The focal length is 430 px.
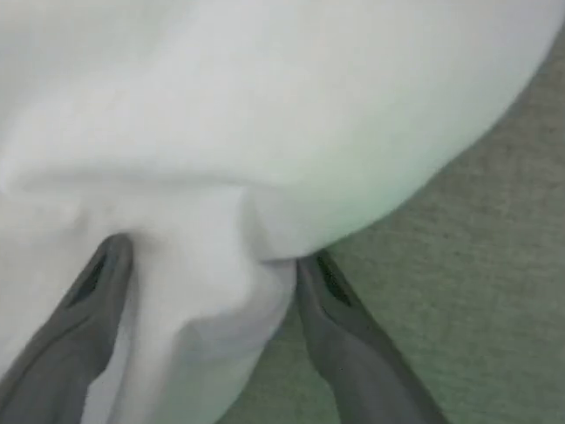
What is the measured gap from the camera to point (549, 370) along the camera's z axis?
10.5cm

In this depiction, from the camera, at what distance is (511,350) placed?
105 mm

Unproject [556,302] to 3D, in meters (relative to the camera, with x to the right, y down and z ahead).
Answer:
(0.059, 0.020, 0.105)

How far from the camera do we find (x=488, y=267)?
0.104 m

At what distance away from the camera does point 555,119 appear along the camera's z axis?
102mm

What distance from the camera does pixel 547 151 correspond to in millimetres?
102

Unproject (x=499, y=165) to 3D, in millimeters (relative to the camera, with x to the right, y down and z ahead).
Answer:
(48, -10, 104)

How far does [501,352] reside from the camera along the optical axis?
105 millimetres

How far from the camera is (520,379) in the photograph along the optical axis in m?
0.105

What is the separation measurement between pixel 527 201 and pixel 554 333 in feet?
0.098

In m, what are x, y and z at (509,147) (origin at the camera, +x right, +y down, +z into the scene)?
(0.050, -0.014, 0.103)

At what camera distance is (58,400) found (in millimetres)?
67

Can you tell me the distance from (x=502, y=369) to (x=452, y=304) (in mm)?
19

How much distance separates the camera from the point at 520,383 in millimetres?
106
